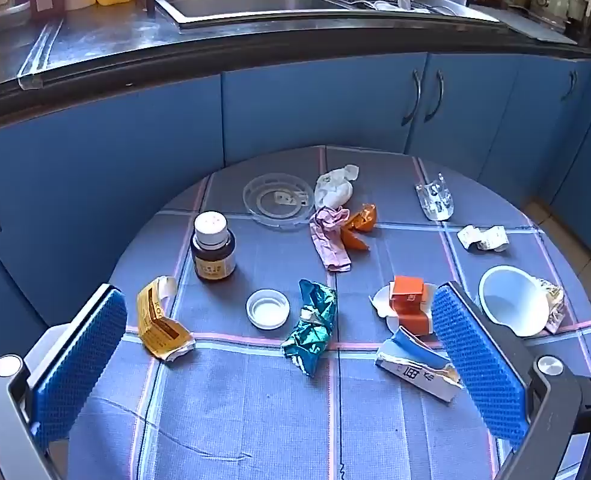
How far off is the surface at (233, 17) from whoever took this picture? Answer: 44.0 centimetres
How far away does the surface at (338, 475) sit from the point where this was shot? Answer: 25.7 centimetres
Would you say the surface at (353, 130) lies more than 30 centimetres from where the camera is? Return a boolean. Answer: true
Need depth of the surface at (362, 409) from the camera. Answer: 30.0 centimetres
